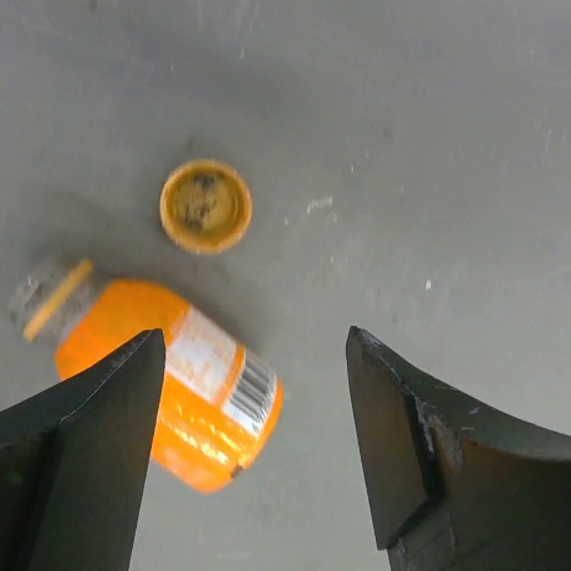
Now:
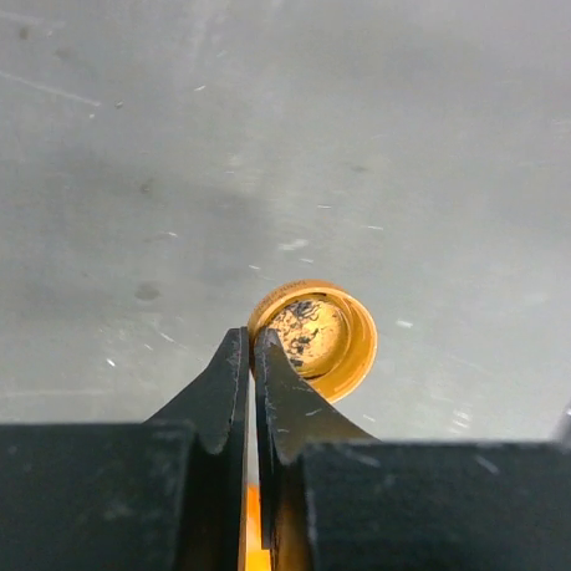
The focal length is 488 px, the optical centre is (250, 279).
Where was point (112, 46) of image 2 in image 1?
[167, 18]
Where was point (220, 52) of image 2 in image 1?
[260, 24]
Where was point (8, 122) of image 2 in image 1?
[78, 82]
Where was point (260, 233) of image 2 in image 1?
[290, 189]
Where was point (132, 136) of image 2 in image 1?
[181, 96]
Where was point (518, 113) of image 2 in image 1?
[537, 85]
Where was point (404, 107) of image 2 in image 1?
[426, 77]
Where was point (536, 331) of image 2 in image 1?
[557, 301]
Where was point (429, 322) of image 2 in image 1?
[449, 284]
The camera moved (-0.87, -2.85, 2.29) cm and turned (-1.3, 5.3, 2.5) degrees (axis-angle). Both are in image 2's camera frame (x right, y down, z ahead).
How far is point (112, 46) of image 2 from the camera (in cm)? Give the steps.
In image 1: (167, 18)
Lens distortion: small
Without the rotation = (167, 18) rotated by (1.3, -5.3, -2.5) degrees = (106, 3)
Shift in y = 3 - 46 = -43 px
Pixels from centre = 3 - 279 = -276 px
Depth = (focal length * move down - pixels from centre * move ahead) / shift = (488 * (-2.85) - (-276) * 2.29) / (-43) = (-1390.8 - (-632.04)) / (-43) = -758.76 / (-43) = 17.6 cm
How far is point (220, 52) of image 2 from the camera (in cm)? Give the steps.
In image 1: (260, 24)
Lens distortion: small
Without the rotation = (260, 24) rotated by (1.3, -5.3, -2.5) degrees = (203, 10)
Shift in y = 10 - 52 = -42 px
Pixels from centre = 10 - 279 = -269 px
Depth = (focal length * move down - pixels from centre * move ahead) / shift = (488 * (-2.85) - (-269) * 2.29) / (-42) = (-1390.8 - (-616.01)) / (-42) = -774.79 / (-42) = 18.4 cm
